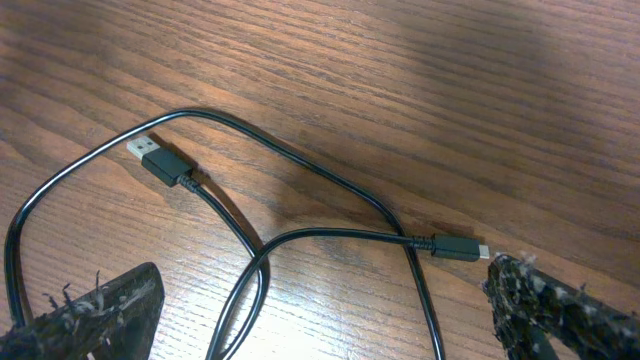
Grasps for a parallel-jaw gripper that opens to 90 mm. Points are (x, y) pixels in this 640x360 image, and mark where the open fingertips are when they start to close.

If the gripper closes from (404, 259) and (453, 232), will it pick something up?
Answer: No

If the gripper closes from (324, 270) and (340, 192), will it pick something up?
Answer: No

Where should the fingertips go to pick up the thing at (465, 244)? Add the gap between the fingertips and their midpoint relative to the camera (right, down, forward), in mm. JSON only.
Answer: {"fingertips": [[438, 287], [445, 206]], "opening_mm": 39, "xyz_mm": [61, 33, 158]}

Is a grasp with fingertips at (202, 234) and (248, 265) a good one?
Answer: No

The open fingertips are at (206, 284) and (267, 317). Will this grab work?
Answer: Yes

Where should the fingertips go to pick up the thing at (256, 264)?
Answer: [[182, 224], [226, 162]]

